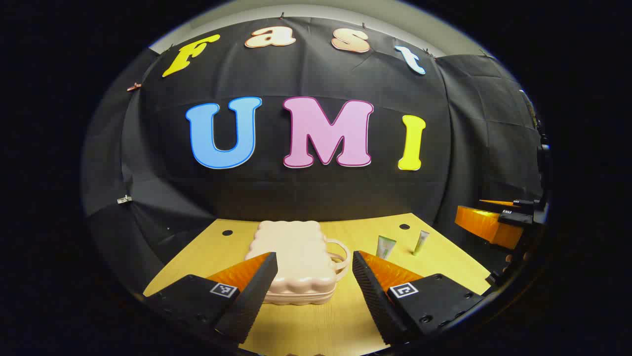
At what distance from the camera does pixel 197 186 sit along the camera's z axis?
588 mm

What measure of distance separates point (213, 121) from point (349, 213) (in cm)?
75.4

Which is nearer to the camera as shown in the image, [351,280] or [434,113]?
[351,280]

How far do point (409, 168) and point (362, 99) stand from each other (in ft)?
1.429

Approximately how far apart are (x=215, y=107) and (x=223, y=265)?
0.662 metres

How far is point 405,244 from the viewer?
52.4 centimetres

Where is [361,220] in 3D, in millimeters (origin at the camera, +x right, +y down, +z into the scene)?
(233, 229, 752)

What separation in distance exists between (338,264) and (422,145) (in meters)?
0.727

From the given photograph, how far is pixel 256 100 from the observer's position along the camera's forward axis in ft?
1.611

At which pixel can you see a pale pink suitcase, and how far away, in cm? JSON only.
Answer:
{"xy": [296, 249], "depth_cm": 35.5}

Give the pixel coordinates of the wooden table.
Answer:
[316, 327]

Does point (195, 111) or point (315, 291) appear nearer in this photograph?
point (315, 291)

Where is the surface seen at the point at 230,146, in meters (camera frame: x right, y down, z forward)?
(-0.326, -0.151, 0.533)

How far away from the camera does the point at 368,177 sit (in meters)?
0.672

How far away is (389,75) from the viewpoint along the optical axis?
517mm

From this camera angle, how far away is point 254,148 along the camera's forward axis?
1.834ft

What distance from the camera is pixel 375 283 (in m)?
0.080

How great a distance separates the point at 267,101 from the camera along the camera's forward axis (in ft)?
1.667

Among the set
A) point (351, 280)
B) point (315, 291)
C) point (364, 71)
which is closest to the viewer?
point (315, 291)
